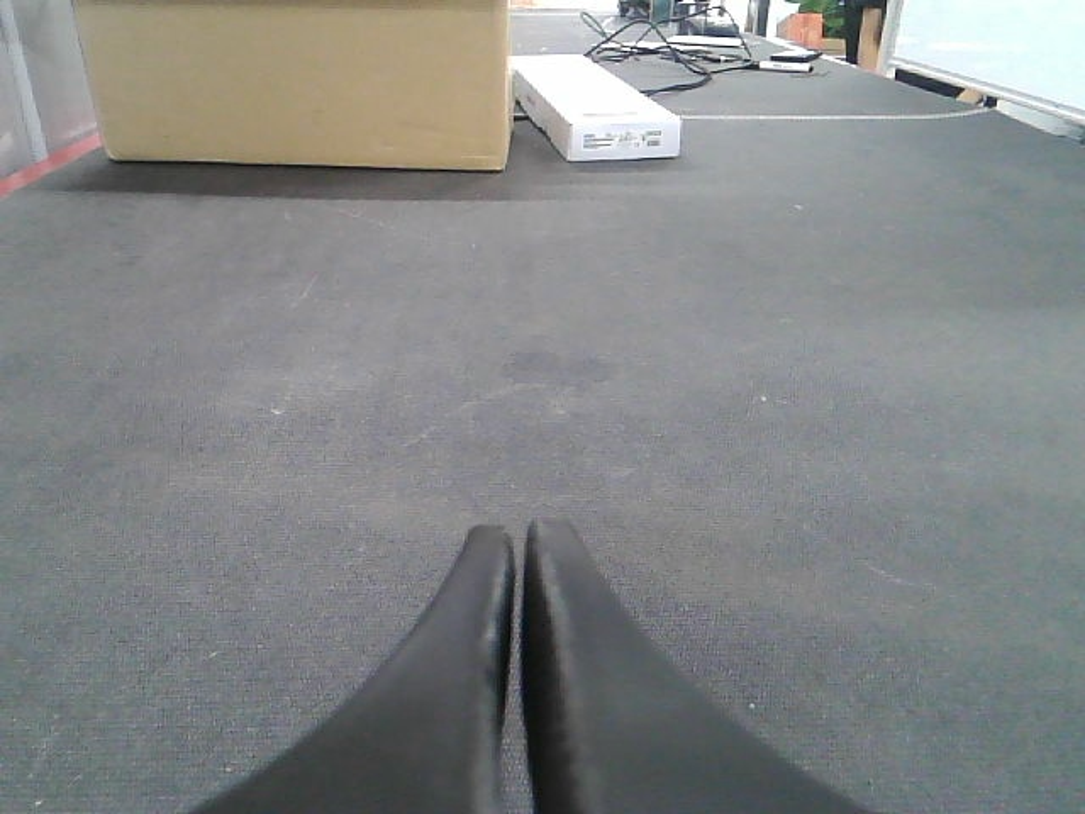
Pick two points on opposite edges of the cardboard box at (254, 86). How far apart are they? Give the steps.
True size ≈ 45.2 cm
Edge pixels: (90, 86), (509, 86)
Apparent size = 509 − 90 = 419 px
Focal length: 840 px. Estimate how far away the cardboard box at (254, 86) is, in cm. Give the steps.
Distance from the camera = focal length × true size ÷ apparent size = 840 × 45.2 ÷ 419 = 90.6 cm
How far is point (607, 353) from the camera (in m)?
0.543
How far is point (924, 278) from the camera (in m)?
0.672
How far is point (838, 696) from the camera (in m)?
0.301
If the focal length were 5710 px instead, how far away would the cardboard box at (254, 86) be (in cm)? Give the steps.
Distance from the camera = focal length × true size ÷ apparent size = 5710 × 45.2 ÷ 419 = 616.0 cm
